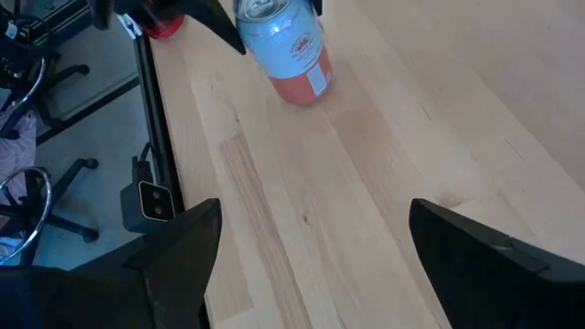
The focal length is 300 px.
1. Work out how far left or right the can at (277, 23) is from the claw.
2.2cm to the left
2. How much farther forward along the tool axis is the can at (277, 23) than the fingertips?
15.3cm
